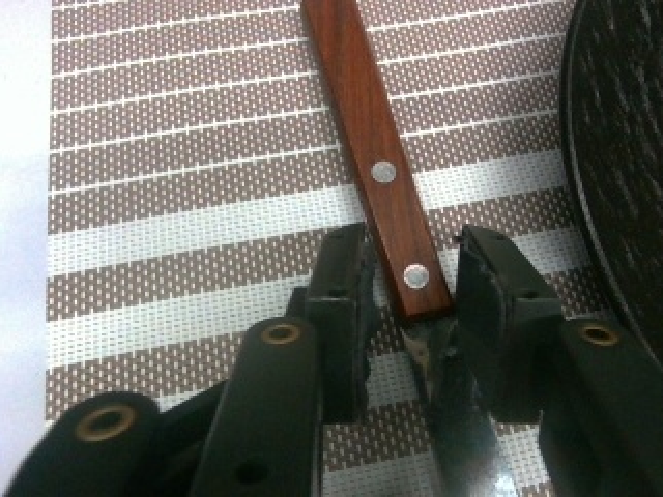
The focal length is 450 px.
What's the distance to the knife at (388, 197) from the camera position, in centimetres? roughly 10.9cm
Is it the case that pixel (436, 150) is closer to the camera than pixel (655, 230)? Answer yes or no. no
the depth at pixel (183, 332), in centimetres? roughly 11.1cm
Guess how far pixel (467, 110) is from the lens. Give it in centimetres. roughly 12.5cm
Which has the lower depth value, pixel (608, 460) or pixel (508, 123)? pixel (608, 460)
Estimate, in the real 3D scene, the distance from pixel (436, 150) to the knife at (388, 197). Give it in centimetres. roughly 2.5cm
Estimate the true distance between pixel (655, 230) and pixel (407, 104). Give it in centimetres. roughly 7.1cm
